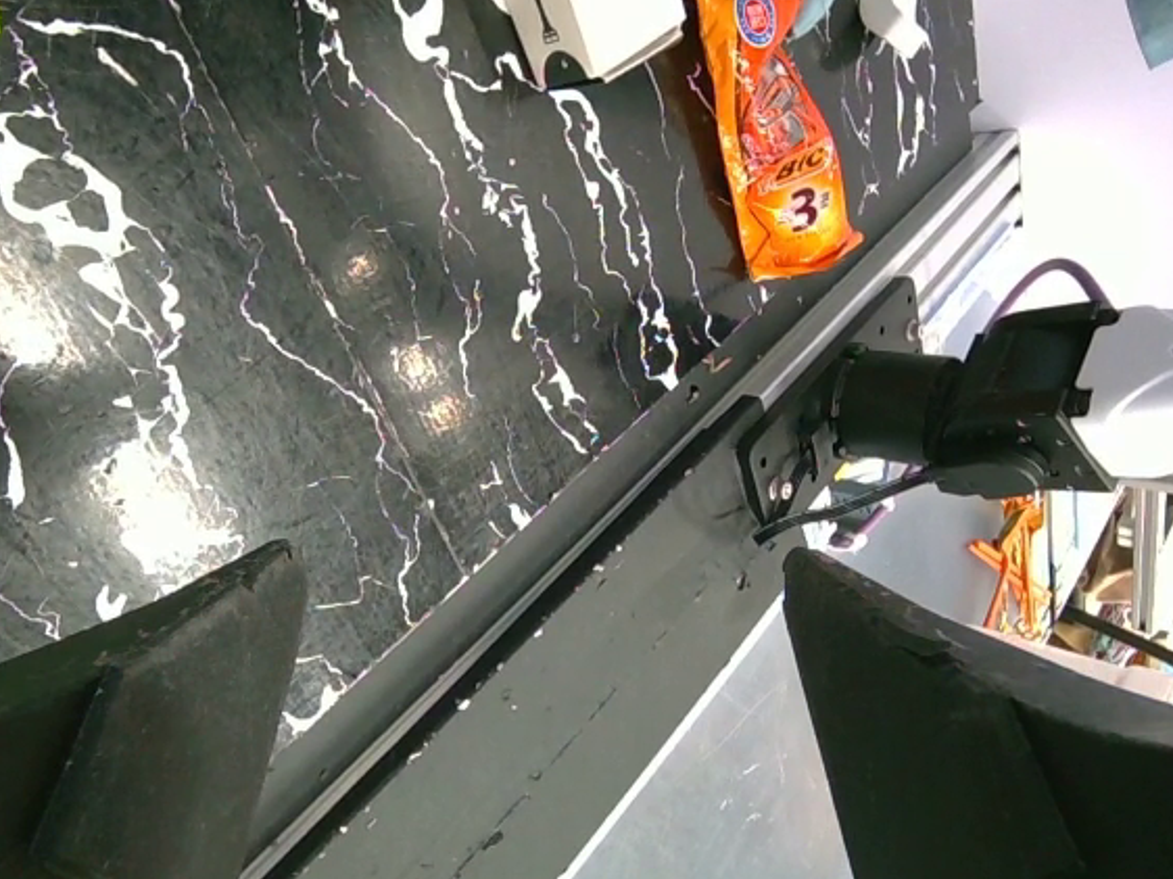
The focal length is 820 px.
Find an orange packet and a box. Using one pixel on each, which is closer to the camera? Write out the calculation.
Orange packet: pixel (777, 143), depth ≈ 37.5 cm
Box: pixel (591, 11), depth ≈ 27.5 cm
Depths: 27.5 < 37.5
Closer: box
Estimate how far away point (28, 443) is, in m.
0.21
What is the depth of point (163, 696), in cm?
9.4
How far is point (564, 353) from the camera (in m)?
0.33
